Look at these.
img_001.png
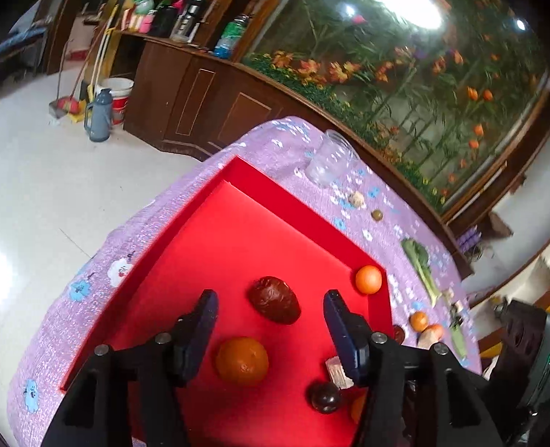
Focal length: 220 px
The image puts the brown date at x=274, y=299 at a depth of 15 cm.
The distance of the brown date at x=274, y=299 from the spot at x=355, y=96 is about 134 cm.
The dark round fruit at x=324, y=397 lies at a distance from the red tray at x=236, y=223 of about 17 cm.
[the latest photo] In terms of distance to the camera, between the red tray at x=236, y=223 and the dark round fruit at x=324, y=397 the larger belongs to the red tray.
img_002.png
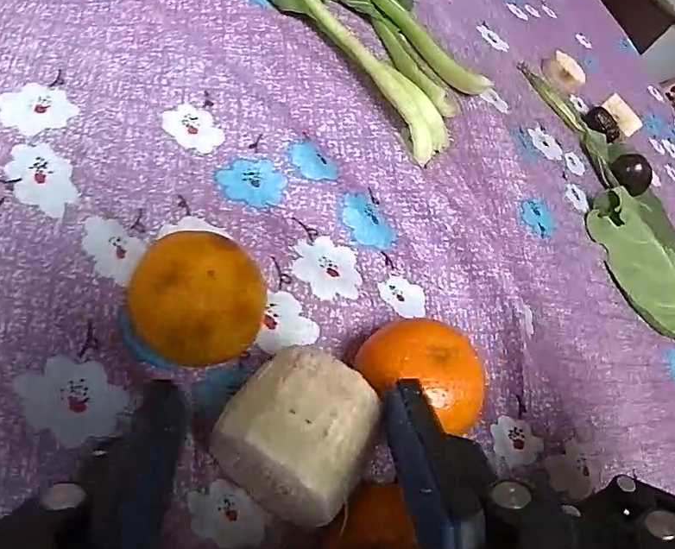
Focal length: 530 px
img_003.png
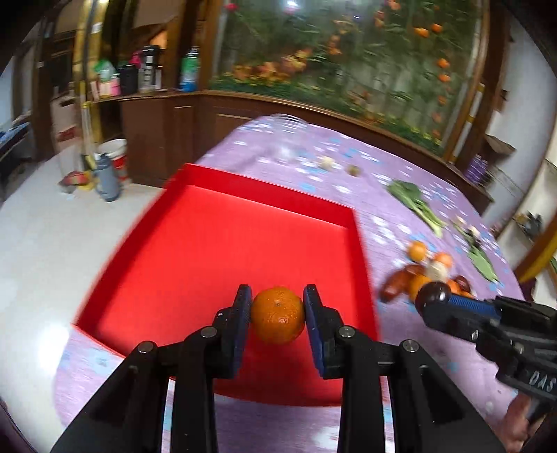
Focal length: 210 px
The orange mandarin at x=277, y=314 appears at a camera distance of 11 cm.
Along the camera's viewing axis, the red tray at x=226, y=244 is 22 cm out.
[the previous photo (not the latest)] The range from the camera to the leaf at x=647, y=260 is 26 cm.
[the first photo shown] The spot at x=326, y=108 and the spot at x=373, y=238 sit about 107 cm from each other.
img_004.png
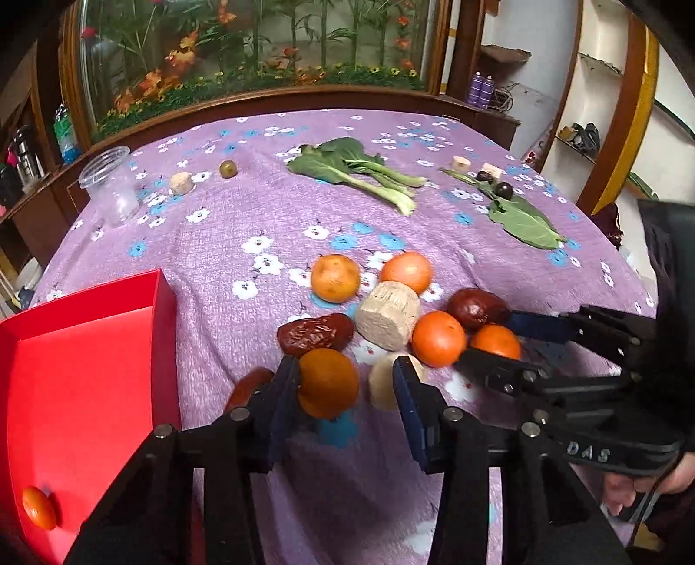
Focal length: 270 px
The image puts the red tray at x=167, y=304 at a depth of 15 cm.
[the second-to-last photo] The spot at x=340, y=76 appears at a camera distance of 102 cm.
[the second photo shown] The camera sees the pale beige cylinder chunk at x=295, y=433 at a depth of 11 cm.
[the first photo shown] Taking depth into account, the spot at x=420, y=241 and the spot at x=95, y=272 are 72 cm apart.
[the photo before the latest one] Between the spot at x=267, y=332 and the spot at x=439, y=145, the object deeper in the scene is the spot at x=439, y=145.
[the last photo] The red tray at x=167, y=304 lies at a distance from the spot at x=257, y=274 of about 7 cm.
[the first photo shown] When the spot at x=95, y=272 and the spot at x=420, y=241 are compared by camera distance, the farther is the spot at x=420, y=241.
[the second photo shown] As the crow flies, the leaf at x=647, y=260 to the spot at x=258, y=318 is 24 cm.
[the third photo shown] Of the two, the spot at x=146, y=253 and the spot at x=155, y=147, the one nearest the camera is the spot at x=146, y=253.
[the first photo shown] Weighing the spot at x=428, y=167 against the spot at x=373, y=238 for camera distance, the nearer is the spot at x=373, y=238.
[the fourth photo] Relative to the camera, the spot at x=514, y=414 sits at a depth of 13 cm.
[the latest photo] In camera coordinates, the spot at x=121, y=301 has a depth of 15 cm.
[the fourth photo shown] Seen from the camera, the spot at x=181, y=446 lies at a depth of 6 cm.
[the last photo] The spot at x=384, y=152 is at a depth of 37 cm.
